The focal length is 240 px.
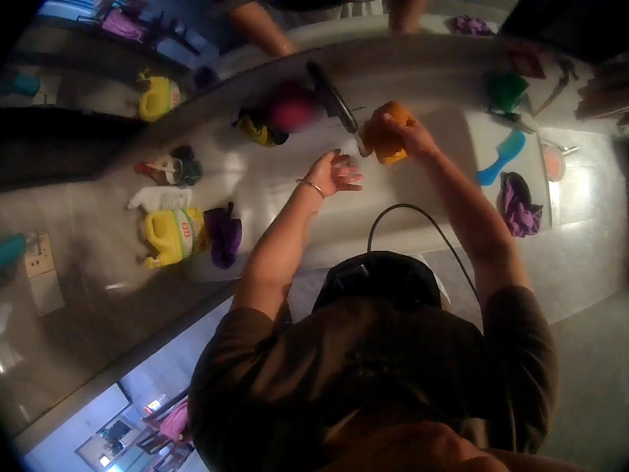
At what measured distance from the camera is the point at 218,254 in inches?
26.00

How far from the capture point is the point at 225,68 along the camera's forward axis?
560 millimetres

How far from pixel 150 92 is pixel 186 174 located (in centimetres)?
28.6

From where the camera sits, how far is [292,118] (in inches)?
20.94

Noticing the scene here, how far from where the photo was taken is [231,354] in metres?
0.225

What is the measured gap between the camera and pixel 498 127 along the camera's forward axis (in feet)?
1.494

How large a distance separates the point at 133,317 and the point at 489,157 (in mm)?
1068

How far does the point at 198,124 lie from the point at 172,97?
0.129 m

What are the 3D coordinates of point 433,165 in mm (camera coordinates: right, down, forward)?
(212, -129, 384)

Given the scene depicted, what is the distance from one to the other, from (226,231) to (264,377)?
1.748 feet

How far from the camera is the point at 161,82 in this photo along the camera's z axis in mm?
499

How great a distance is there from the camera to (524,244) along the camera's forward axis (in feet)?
4.261

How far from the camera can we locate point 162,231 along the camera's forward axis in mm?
534

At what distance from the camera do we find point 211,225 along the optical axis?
672mm

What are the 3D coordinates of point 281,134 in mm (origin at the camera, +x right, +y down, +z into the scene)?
(-83, -249, 556)

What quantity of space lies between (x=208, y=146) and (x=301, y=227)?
438 mm

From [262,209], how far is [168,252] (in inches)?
12.56

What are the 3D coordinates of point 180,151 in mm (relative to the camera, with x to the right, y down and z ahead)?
(-420, -263, 639)
